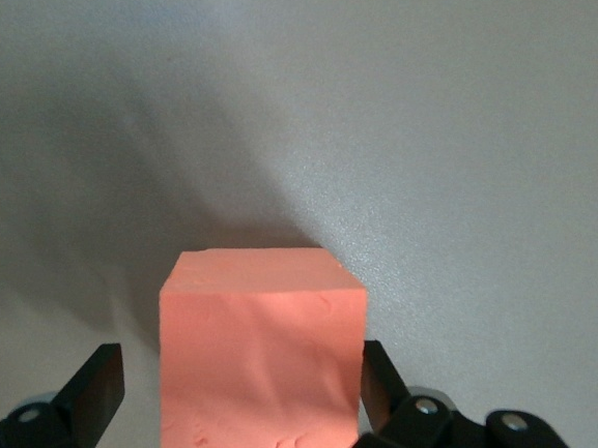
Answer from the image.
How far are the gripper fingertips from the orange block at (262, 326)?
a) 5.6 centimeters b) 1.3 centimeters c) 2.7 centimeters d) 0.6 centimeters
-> a)
